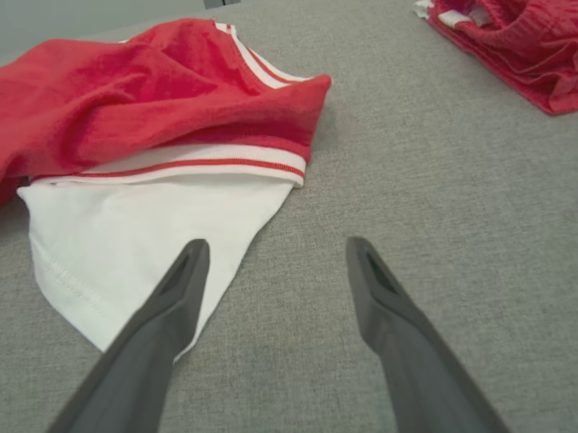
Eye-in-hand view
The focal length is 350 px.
Input: Distance of point <371, 174> from the lens?
Output: Its depth is about 19.1 cm.
Input: How far does the camera sit from point <329, 191>?
Output: That's 18.8 cm.
Input: Which sits further from the lens, point <274, 379> or point <390, 81>?
Output: Point <390, 81> is more distant.
Input: Point <281, 52> closer than point <228, 8>?
Output: Yes.
Input: Quick check: how far is point <267, 309> from point <371, 174>?
Output: Estimated: 9.1 cm.
Input: Need depth of point <267, 309> from the camera.
Output: It's 15.7 cm away.
